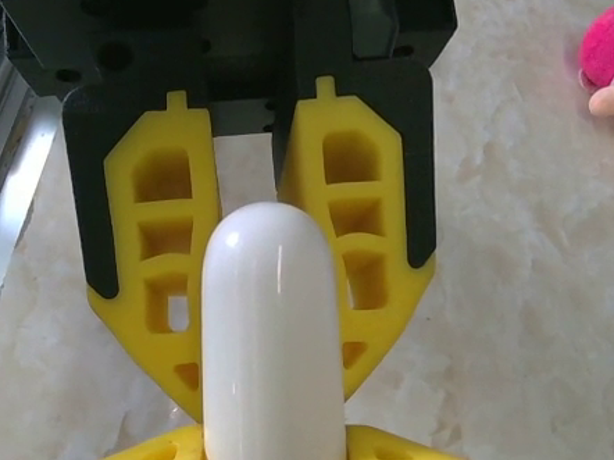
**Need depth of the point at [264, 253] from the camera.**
0.080 meters

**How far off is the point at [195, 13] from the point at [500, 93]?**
0.406 meters

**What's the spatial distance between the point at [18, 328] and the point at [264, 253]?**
0.263 meters

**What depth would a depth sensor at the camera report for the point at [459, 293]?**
0.374 meters

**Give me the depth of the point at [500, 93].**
0.461 meters

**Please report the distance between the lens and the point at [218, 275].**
0.082 meters

